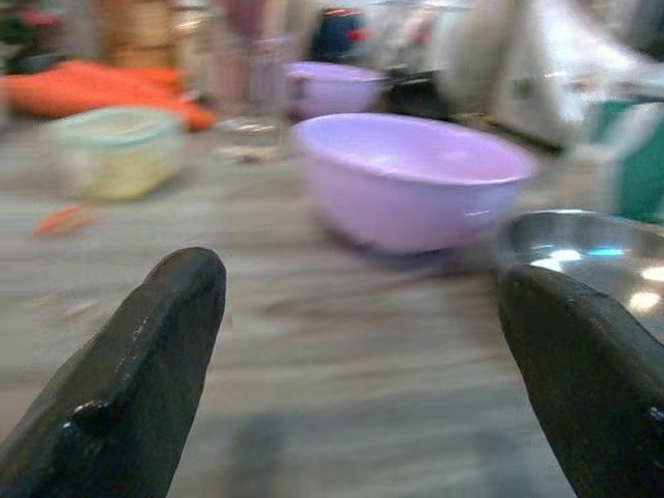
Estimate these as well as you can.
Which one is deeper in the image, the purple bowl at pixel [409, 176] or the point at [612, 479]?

The purple bowl at pixel [409, 176] is deeper.

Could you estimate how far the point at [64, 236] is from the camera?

Somewhere near 23.5 cm.

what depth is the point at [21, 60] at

About 47.2 cm from the camera.

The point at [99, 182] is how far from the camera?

About 26.4 cm.

